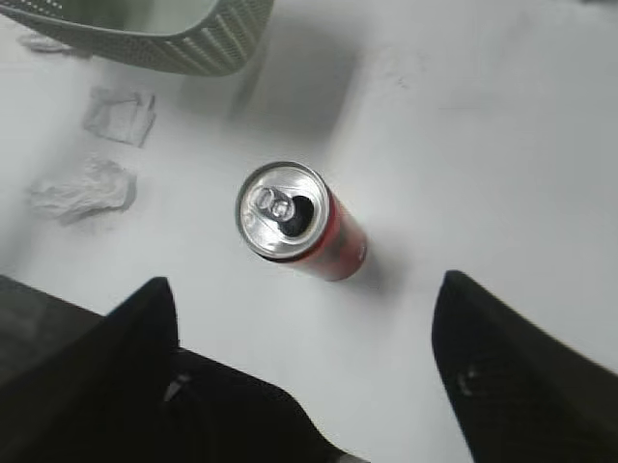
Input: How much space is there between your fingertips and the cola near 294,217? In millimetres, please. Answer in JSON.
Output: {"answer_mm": 131}
